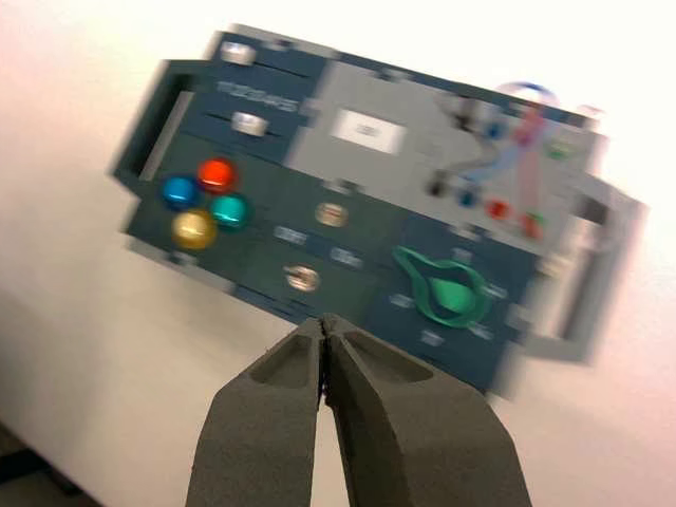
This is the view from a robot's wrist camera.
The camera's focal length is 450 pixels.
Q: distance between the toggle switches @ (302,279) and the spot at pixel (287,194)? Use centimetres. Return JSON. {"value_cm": 6.8}
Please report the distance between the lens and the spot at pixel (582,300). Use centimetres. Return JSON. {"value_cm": 31.3}
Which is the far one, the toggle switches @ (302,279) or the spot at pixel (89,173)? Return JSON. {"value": "spot at pixel (89,173)"}
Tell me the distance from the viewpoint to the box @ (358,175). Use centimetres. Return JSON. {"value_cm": 34.8}
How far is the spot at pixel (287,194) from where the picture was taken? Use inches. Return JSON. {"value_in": 13.8}
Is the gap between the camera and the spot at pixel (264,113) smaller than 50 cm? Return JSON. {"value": true}
